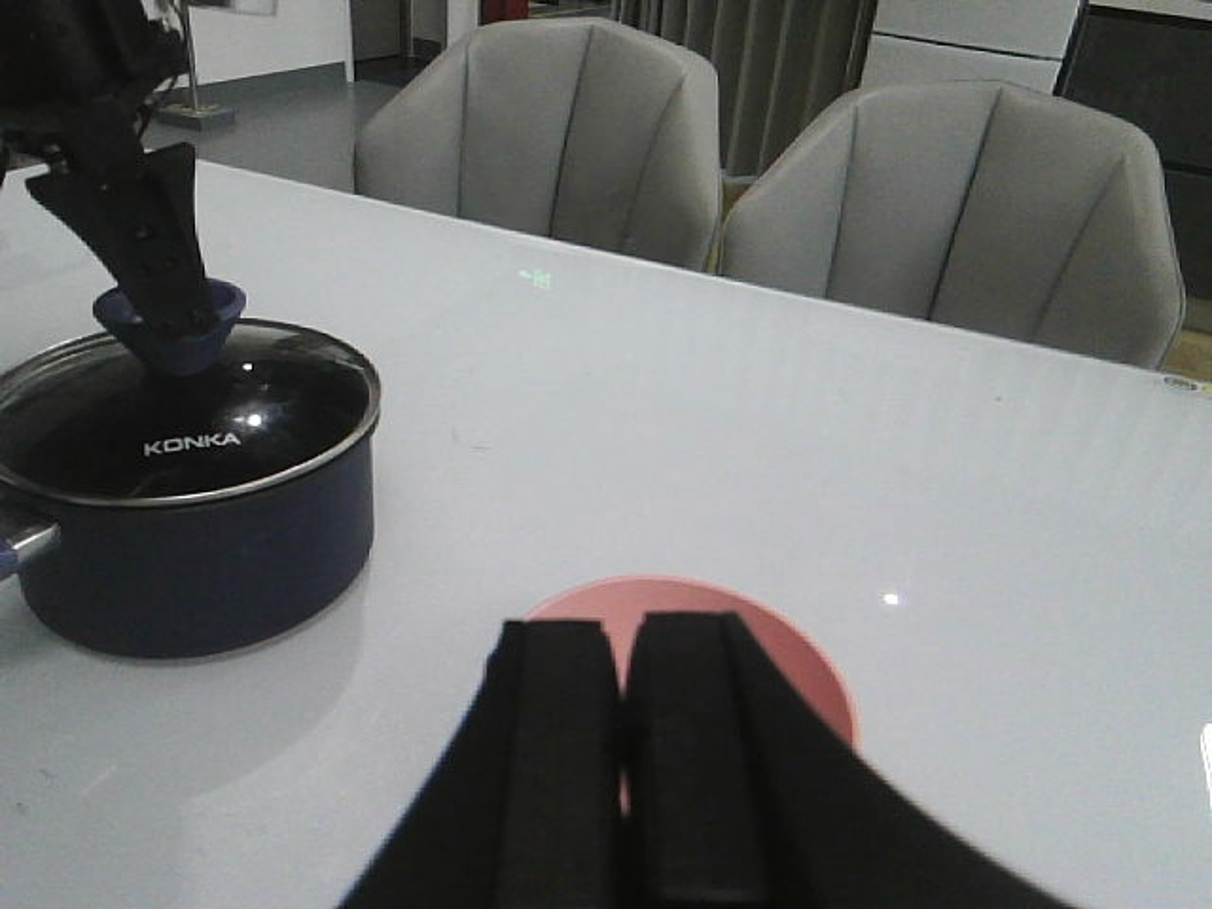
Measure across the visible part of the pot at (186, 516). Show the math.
Real span ≈ 12.6 cm
Edges: (190, 377), (190, 656)
Apparent span = 656 − 377 = 279 px
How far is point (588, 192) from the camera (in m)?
1.199
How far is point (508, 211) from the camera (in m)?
1.235
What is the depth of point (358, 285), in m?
0.799
